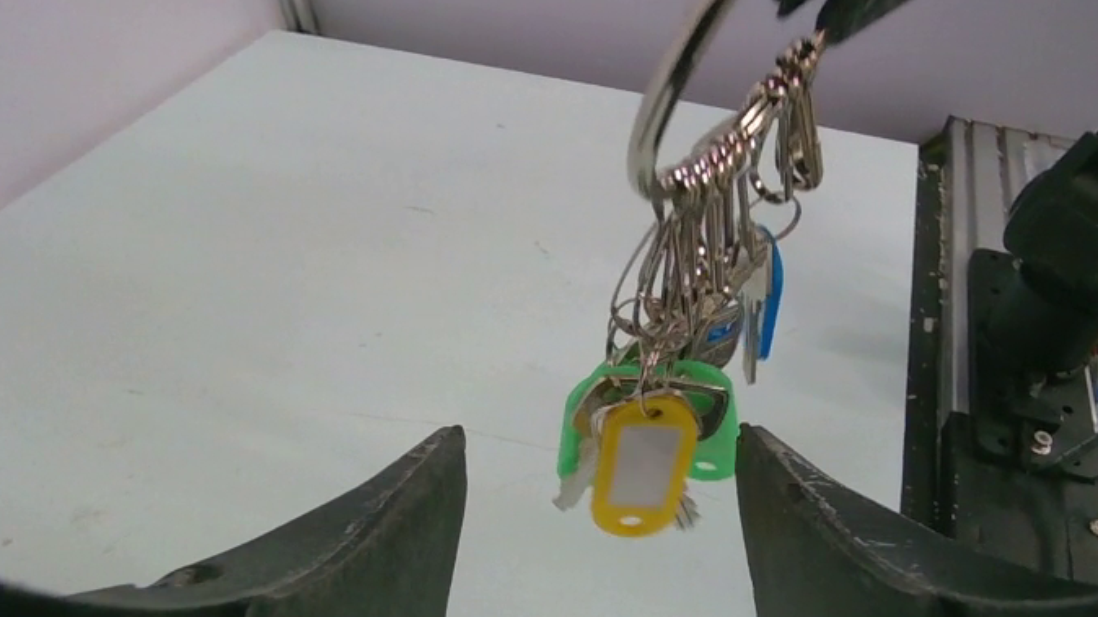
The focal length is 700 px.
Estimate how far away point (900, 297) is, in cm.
51.5
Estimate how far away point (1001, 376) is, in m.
0.445
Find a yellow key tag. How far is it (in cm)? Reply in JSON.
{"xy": [649, 437], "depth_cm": 16.7}
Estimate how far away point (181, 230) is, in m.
0.543
